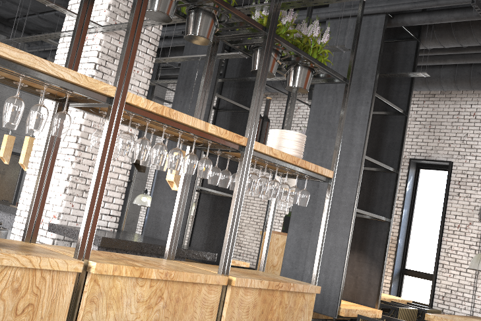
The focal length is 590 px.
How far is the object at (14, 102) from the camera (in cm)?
337.6
